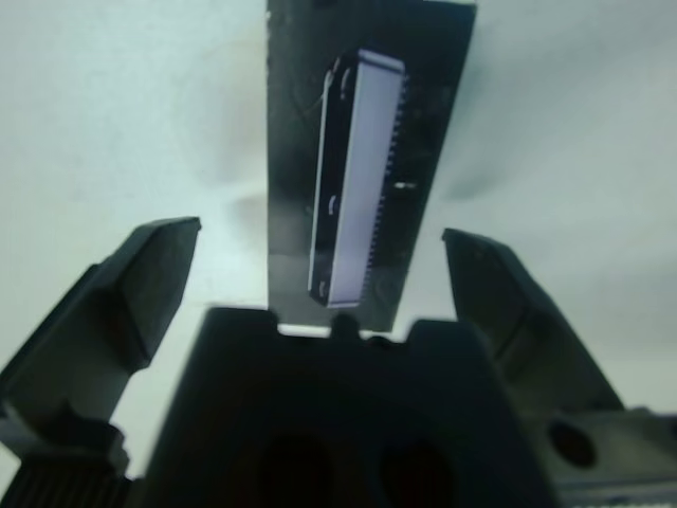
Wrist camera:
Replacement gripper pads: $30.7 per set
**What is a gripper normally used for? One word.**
grasping

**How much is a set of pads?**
$30.7

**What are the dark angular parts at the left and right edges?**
gripper fingers

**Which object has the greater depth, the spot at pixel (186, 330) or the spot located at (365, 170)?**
The spot at pixel (186, 330)

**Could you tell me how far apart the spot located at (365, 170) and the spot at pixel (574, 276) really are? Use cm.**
12.5 cm

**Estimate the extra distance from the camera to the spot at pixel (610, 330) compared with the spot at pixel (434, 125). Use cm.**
7.7 cm

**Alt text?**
A dark rectangular object with a long pale strip on it lies on a whitish surface in front of a robot gripper.

